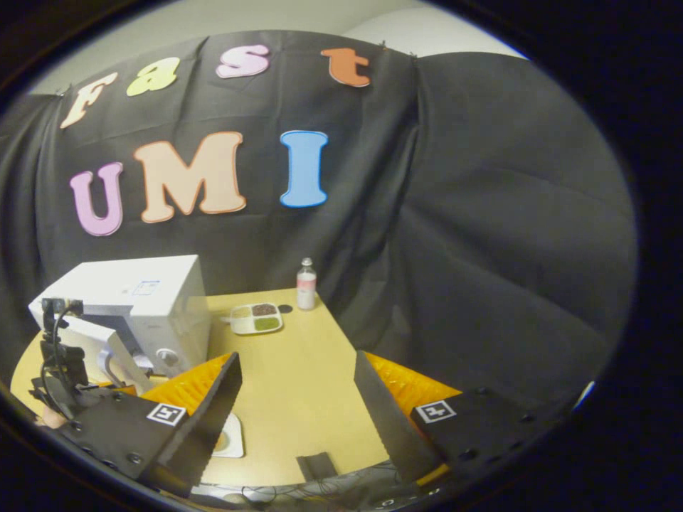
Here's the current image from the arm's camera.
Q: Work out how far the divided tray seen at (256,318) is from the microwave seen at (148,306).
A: 40.5 centimetres
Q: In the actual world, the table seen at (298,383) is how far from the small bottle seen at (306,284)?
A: 35.8 centimetres
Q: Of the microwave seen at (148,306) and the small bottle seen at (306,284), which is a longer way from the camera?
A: the small bottle
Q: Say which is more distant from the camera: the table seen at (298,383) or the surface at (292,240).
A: the surface at (292,240)
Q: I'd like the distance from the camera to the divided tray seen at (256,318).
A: 66.0 centimetres
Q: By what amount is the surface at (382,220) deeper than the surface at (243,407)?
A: 57.8 centimetres
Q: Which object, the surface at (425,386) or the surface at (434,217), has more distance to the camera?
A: the surface at (434,217)
